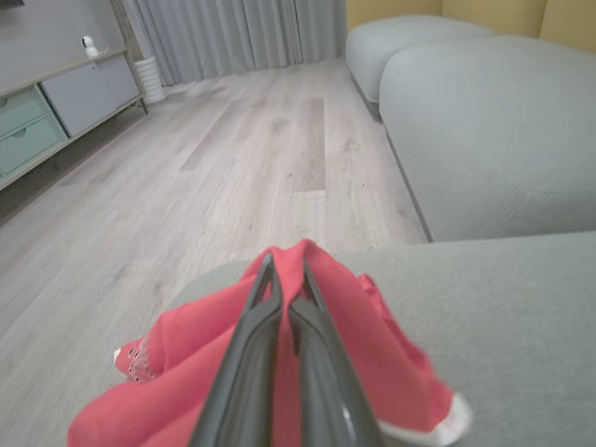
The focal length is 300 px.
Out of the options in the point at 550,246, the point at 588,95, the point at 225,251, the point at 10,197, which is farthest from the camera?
the point at 10,197

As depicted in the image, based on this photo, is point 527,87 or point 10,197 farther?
point 10,197

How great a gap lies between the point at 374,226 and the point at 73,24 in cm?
268.1

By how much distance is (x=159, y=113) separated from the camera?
245.9cm

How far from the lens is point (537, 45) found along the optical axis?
3.181 feet

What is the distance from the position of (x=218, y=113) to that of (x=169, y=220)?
128.6cm

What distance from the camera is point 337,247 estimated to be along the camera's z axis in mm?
881

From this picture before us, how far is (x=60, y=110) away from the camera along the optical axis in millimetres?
1634

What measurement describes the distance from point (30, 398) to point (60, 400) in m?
0.085

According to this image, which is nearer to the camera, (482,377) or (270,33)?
(482,377)

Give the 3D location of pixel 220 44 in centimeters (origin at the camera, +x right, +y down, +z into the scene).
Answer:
(-80.6, -185.3, 314.8)

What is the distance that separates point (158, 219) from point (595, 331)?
1207 millimetres

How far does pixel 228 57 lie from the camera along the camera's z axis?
3.220 m

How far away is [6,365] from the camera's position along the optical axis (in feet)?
2.301

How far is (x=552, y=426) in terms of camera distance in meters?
0.175

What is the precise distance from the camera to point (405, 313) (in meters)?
0.260

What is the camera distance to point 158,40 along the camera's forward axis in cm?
313.3

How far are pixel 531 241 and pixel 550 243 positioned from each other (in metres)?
0.017

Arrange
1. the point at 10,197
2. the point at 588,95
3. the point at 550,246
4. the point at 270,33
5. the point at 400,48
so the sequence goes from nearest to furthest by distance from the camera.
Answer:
the point at 550,246 → the point at 588,95 → the point at 400,48 → the point at 10,197 → the point at 270,33

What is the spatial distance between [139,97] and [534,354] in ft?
9.288

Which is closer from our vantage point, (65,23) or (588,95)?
(588,95)

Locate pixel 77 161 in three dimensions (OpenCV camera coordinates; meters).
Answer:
(-1.394, -0.394, 1.847)

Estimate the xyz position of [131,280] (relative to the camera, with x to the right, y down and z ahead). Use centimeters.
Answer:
(-50.9, 17.5, 89.2)
